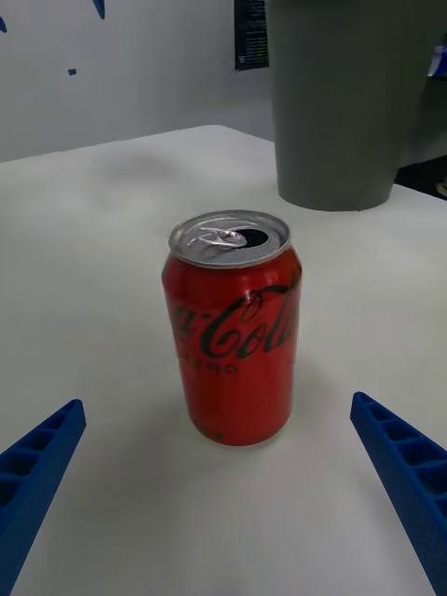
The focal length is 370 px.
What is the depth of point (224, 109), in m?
1.734
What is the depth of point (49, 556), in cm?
17.1
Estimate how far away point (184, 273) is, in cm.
15.5
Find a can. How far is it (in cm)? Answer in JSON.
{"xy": [234, 326], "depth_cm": 15.6}
